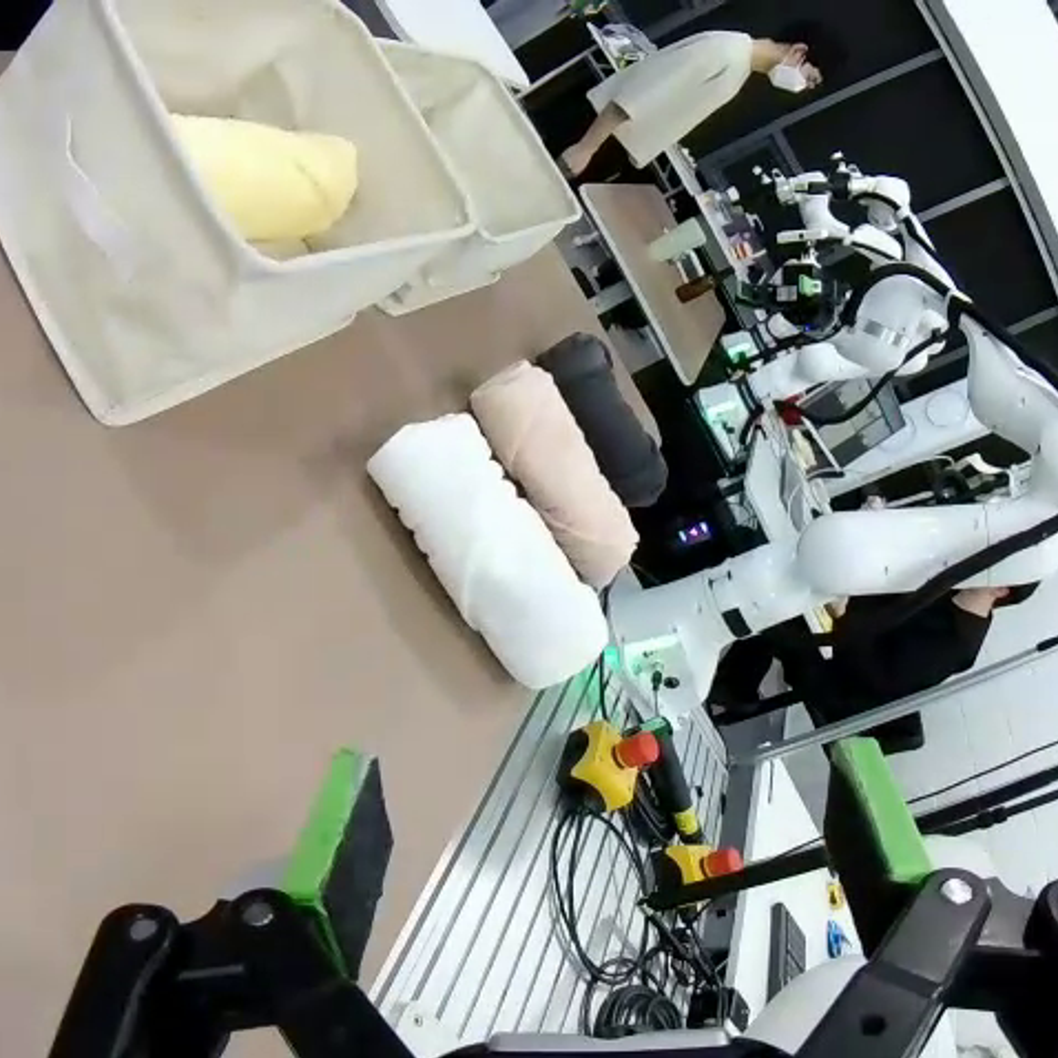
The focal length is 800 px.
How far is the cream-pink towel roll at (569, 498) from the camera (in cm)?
73.1
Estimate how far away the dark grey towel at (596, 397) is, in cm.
89.7
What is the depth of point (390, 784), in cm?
44.8
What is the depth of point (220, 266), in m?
0.310
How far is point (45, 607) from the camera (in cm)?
29.6
